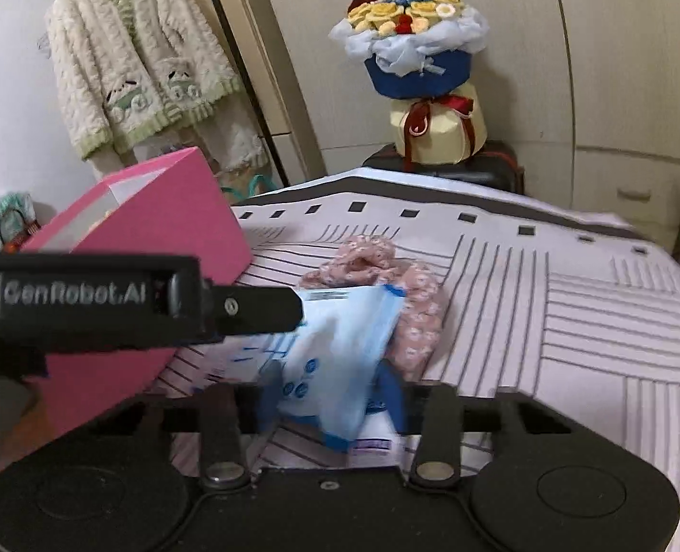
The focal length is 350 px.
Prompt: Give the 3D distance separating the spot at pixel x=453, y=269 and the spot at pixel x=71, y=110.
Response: about 104.8 centimetres

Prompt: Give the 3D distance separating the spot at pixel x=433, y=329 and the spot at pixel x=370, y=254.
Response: about 5.9 centimetres

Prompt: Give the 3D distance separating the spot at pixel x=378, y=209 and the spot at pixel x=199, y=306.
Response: about 27.4 centimetres

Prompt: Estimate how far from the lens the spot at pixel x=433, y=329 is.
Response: about 17.0 centimetres

